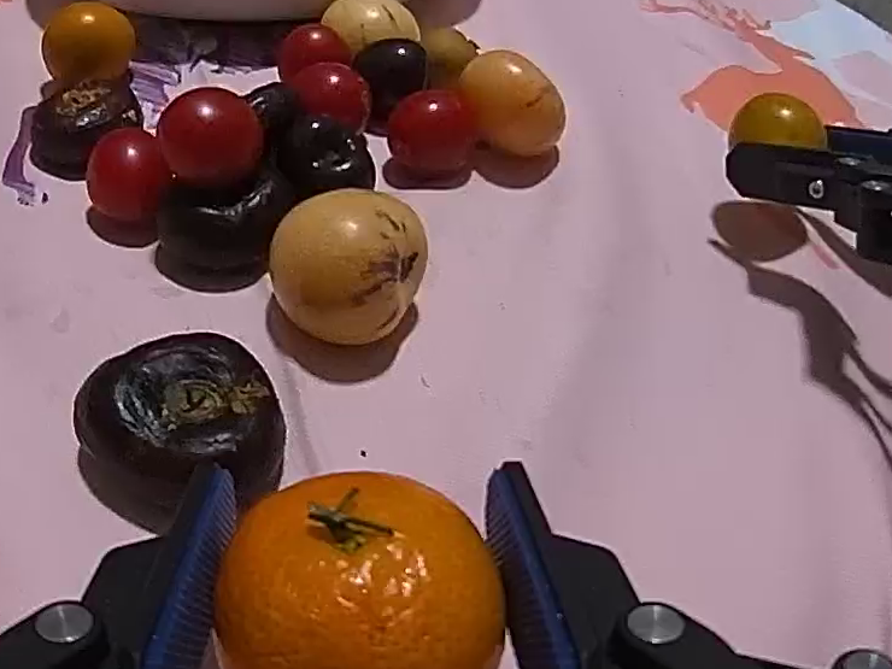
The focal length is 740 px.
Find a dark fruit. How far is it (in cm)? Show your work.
Location: (179, 412)
Opposite edges: (73, 412), (283, 418)
Apparent size = √((283 - 73)² + (418 - 412)²) = 210 px
True size ≈ 4.7 cm
Distance = focal length × true size / apparent size = 740 × 4.7 / 210 = 16.6 cm
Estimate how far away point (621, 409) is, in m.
0.184
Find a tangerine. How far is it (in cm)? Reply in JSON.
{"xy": [359, 611], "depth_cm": 9.0}
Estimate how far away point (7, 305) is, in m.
0.199
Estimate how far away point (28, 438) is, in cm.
16.8
